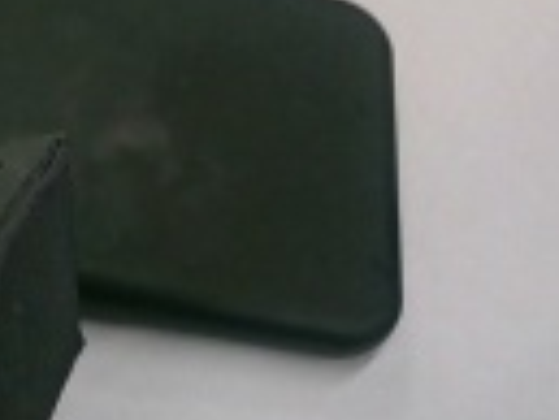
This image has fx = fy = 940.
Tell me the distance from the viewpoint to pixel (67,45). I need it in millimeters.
167 millimeters
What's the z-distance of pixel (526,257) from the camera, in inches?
8.1 inches
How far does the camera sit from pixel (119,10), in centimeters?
17.4 centimeters
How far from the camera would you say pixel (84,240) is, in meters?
0.154 meters
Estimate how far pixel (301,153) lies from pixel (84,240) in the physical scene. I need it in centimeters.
4.6 centimeters
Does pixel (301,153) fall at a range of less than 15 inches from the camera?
yes
